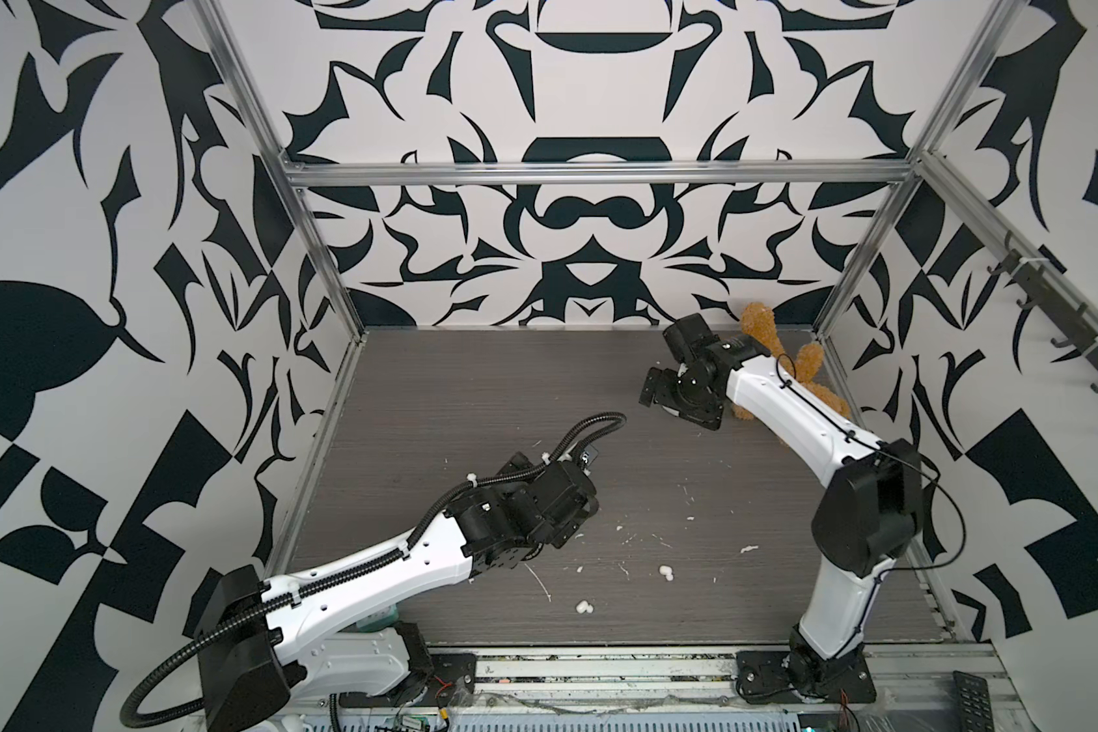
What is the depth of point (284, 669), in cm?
42.8
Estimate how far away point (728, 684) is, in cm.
77.0
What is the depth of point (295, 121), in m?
0.895
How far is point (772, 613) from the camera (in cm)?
81.8
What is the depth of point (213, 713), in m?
0.405
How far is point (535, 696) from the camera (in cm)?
74.3
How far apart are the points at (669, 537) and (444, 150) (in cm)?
83.7
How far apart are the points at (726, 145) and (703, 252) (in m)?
0.242
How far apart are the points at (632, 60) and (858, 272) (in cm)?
69.6
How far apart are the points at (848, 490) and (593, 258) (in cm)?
78.8
